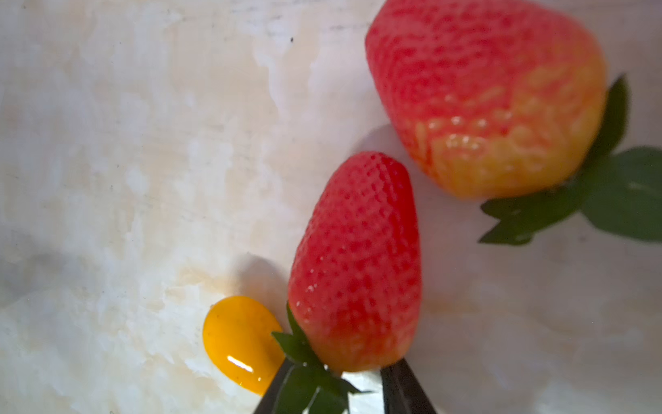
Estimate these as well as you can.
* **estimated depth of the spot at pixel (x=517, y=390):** 8 centimetres
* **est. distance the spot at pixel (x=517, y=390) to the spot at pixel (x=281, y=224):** 10 centimetres
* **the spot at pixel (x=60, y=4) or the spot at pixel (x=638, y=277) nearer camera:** The spot at pixel (x=638, y=277)
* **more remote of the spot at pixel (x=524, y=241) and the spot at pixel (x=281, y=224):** The spot at pixel (x=281, y=224)
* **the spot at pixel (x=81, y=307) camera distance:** 18 centimetres
